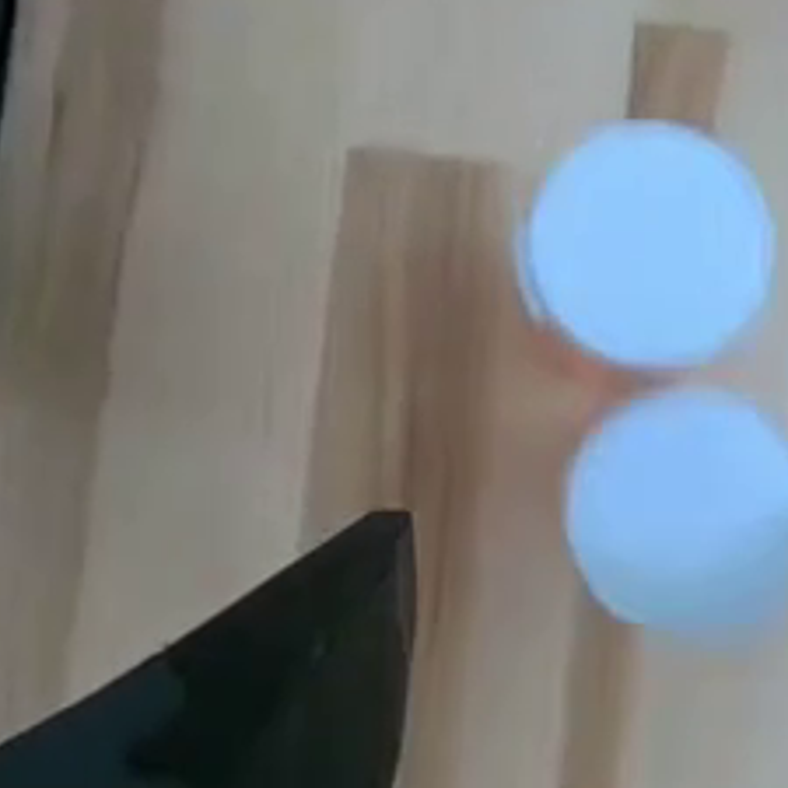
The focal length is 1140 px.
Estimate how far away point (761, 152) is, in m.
0.182
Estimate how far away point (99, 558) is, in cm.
17.1
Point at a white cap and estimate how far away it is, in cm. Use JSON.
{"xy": [646, 239], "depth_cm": 11.9}
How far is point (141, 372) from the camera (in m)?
0.173
